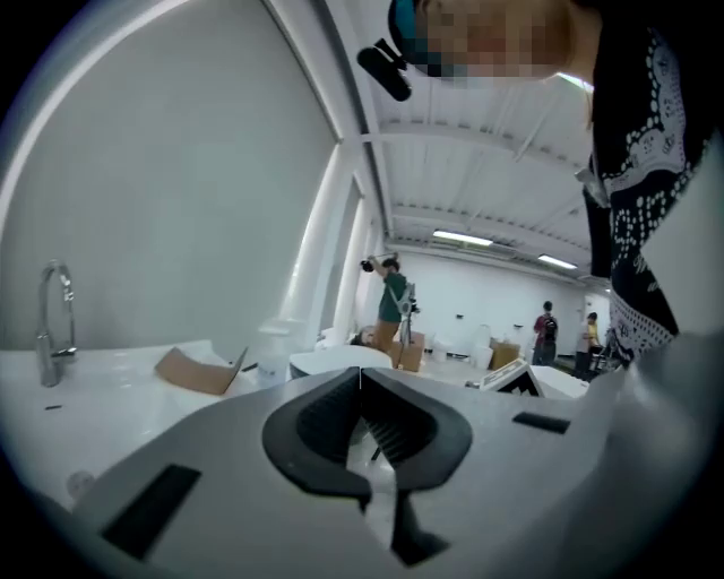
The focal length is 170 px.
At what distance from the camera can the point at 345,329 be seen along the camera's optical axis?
249.2 centimetres

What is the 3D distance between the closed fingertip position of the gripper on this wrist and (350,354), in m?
1.437

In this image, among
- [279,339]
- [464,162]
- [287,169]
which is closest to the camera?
[279,339]

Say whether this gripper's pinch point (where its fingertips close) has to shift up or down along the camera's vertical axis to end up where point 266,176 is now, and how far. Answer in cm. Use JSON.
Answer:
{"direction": "up", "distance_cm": 70.8}

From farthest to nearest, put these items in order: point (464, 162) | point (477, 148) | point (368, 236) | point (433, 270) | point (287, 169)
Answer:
point (433, 270)
point (368, 236)
point (464, 162)
point (477, 148)
point (287, 169)

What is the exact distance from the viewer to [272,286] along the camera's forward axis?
3.660 feet

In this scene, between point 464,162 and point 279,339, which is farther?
point 464,162

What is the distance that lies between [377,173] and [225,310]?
2739 mm

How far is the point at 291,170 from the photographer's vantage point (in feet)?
3.329

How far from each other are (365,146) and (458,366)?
14.204 ft

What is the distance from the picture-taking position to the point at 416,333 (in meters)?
3.048

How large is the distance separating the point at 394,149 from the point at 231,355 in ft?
9.071

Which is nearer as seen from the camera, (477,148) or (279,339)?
(279,339)

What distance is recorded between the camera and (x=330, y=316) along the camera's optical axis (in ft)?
7.633

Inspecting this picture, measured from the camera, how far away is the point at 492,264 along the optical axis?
3.747 m

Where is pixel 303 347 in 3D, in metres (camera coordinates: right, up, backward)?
(-0.462, -0.496, -1.298)

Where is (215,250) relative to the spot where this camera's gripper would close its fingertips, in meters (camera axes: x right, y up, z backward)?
(-0.696, 0.226, -0.543)

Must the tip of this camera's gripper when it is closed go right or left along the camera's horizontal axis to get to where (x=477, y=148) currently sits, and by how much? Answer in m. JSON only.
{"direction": "right", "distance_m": 1.218}

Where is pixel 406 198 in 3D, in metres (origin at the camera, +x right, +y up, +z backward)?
(0.899, 1.733, -3.051)

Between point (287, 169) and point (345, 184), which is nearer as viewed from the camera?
point (287, 169)

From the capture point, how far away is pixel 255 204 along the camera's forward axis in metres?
0.820

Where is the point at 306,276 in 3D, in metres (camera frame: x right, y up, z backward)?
(-0.450, 0.085, -1.359)

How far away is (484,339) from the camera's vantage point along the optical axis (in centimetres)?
341.5

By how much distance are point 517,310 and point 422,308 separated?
2630mm

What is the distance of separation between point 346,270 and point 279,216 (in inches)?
61.77

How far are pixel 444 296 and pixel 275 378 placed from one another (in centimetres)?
453.7

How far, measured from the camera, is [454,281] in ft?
13.604
